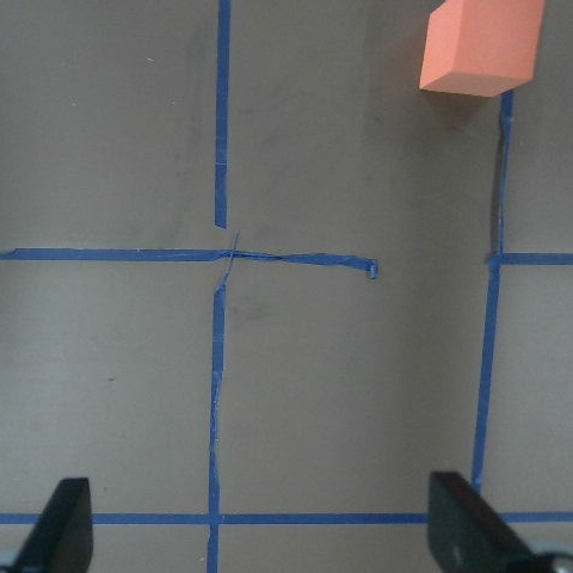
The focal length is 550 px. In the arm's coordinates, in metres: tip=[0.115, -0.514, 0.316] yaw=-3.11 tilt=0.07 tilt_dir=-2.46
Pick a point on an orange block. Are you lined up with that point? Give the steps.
Orange block: at (481, 44)
Spot straight below the gripper: (213, 332)
Gap right in the picture ≈ 0.193 m
Gap up in the picture ≈ 0.212 m
Picture right, in the arm's axes = (cos(yaw), sin(yaw)) = (cos(-3.11), sin(-3.11)) = (-1.000, -0.032)
Picture up, in the arm's axes = (-sin(yaw), cos(yaw)) = (0.032, -1.000)
Move = gap right * picture right + gap up * picture up = 0.193 * (-1.000, -0.032) + 0.212 * (0.032, -1.000) = (-0.186, -0.218) m
New position = tip + move = (0.115, -0.514) + (-0.186, -0.218) = (-0.071, -0.732) m
Distance to move = sqrt((-0.186)^2 + (-0.218)^2) = 0.287 m
Lined up (within 0.02 m)? 0.287 >= 0.02, so no
